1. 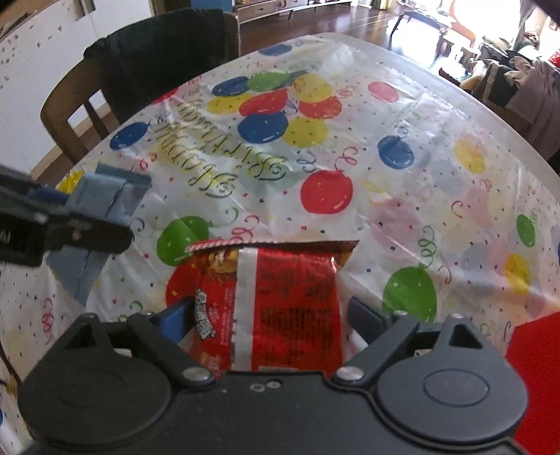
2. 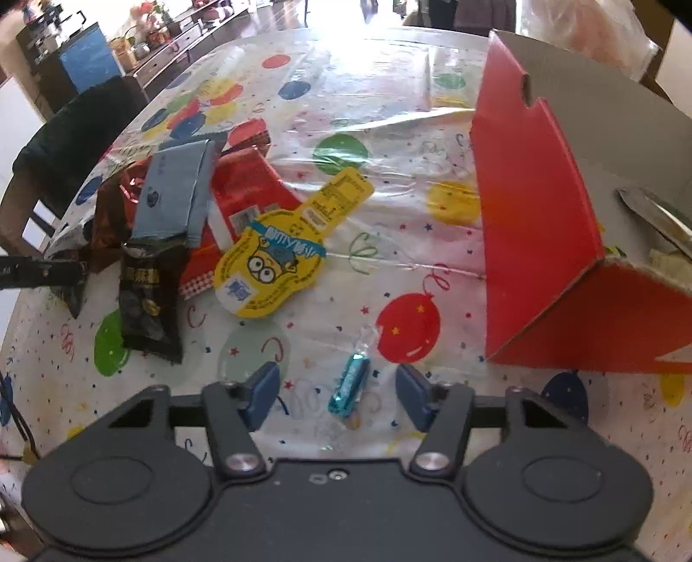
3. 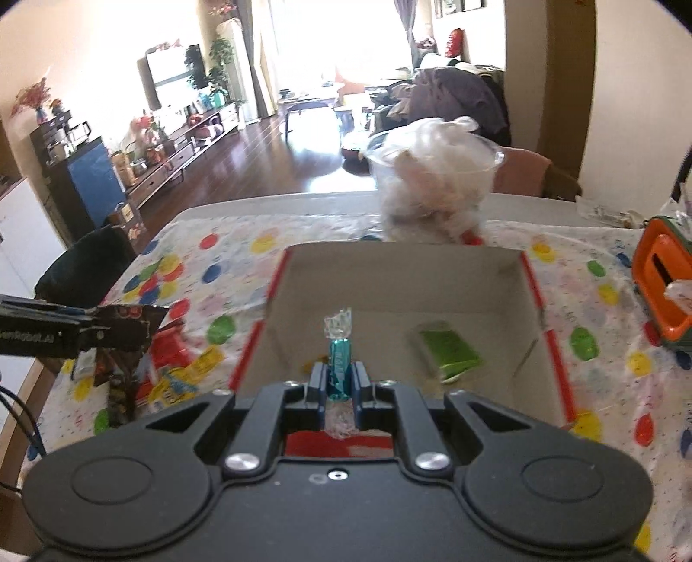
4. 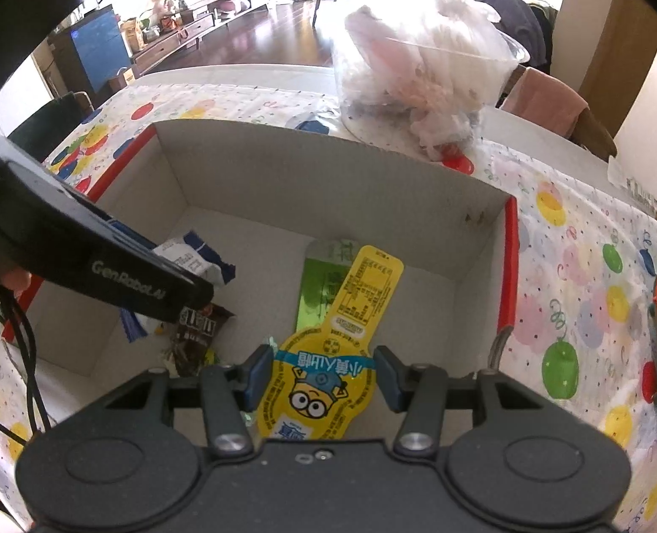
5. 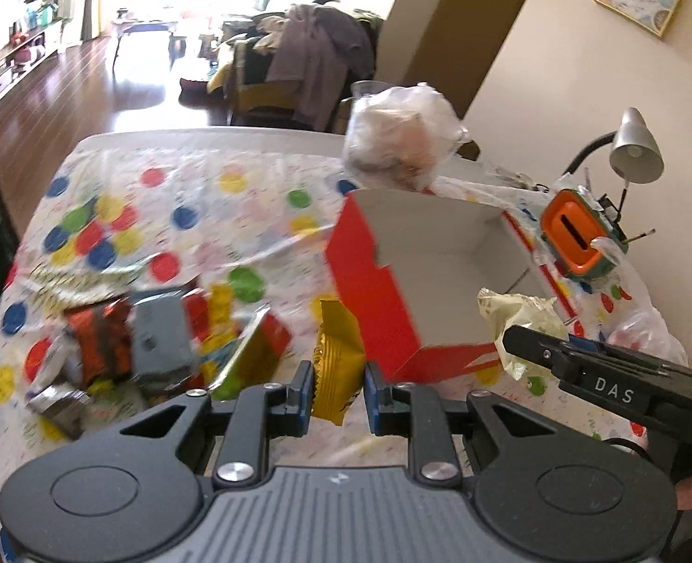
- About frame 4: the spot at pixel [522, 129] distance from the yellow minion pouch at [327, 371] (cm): 46.9
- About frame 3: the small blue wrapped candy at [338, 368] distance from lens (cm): 12.5
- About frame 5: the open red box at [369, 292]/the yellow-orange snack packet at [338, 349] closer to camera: yellow-orange snack packet
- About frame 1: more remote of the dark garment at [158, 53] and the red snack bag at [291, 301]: dark garment
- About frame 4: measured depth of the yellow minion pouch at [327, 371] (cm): 14.0
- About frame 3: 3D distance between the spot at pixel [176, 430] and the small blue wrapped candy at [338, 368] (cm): 6.9
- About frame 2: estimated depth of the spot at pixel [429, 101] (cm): 27.7
